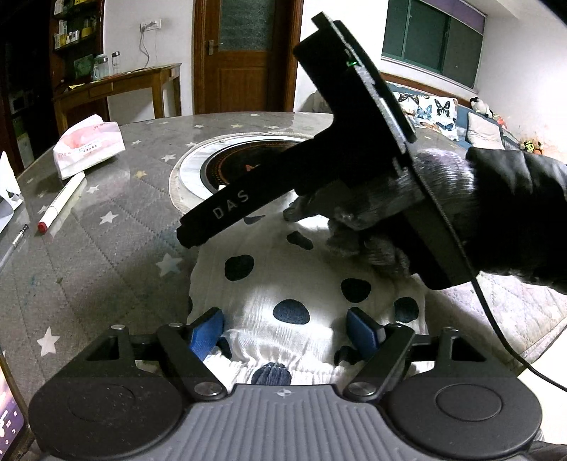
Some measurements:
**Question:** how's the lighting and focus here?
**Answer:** The room is brightly lit and the image is mostly sharp.

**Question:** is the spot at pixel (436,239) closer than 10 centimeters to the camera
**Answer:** nope

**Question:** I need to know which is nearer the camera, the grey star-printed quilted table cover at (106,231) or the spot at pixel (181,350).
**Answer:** Of the grey star-printed quilted table cover at (106,231) and the spot at pixel (181,350), nearest the camera position is the spot at pixel (181,350).

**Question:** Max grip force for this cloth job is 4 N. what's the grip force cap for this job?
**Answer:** 4 N

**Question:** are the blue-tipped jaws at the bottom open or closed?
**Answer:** open, tips spread apart

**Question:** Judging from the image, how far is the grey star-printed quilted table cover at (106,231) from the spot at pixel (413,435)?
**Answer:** A straight line from the grey star-printed quilted table cover at (106,231) to the spot at pixel (413,435) would be 29.1 centimeters long.

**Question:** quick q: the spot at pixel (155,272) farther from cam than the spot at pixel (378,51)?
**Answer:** nope

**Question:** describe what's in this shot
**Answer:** A blue-tipped gripper is over a white cloth item with black spots on a grey star-patterned table cover, while a gloved hand holds a black device marked DAS, with a wooden door and a sofa in the background.

